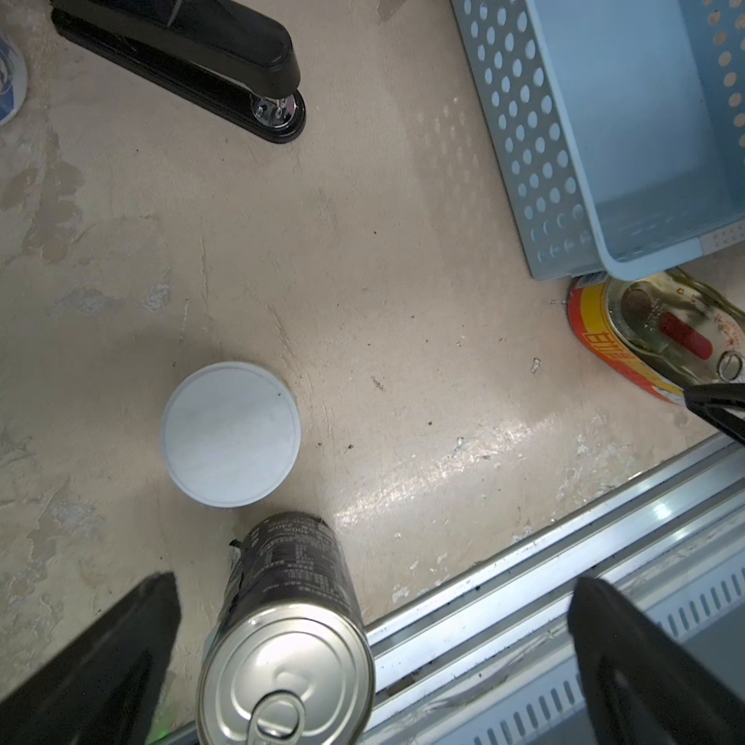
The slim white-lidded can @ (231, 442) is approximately 64 mm in width.
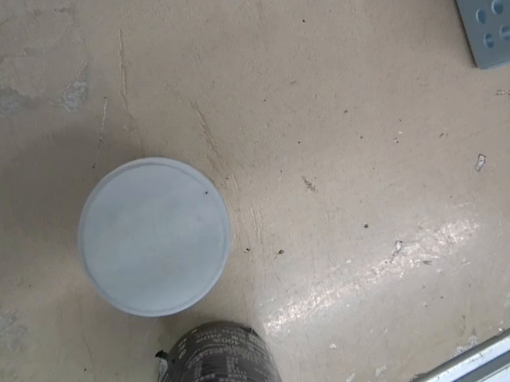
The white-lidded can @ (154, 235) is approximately 64 mm in width.
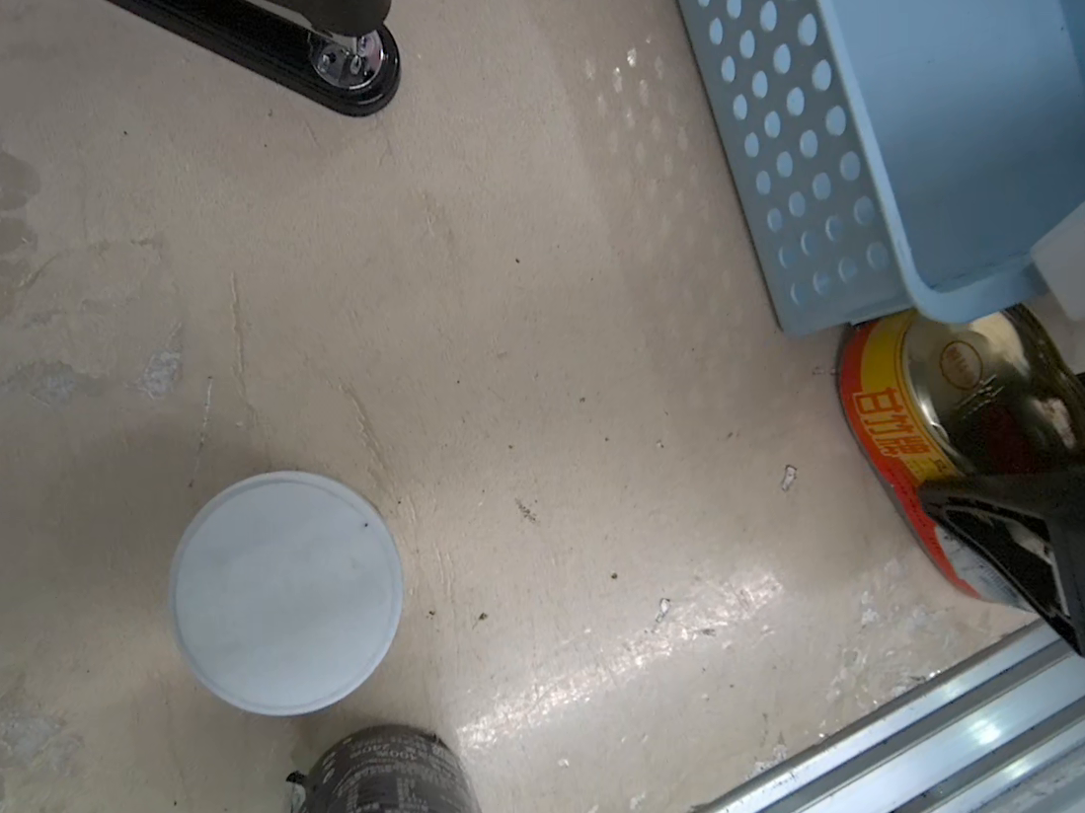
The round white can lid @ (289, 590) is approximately 65 mm in width.
